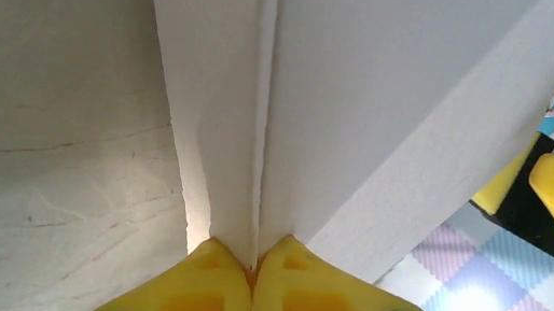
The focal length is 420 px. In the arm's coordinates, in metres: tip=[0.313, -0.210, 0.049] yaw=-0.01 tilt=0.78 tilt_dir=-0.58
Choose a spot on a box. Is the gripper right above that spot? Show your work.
Box: at (221, 62)
Going straight down, the gripper lands at: (207, 216)
Error right in the image ~ 0.003 m
Error up in the image ~ 0.050 m
Image right, in the arm's axes = (cos(yaw), sin(yaw)) = (cos(-0.01), sin(-0.01)) = (1.000, -0.010)
Image up, in the arm's axes = (-sin(yaw), cos(yaw)) = (0.010, 1.000)
Move = error right * image right + error up * image up = 0.003 * (1.000, -0.010) + 0.050 * (0.010, 1.000) = (0.004, 0.050) m
Target = tip + move = (0.313, -0.210) + (0.004, 0.050) = (0.317, -0.160) m
Length of the move = sqrt(0.004**2 + 0.050**2) = 0.050 m
Lined up (within 0.02 m)? 0.050 >= 0.02, so no
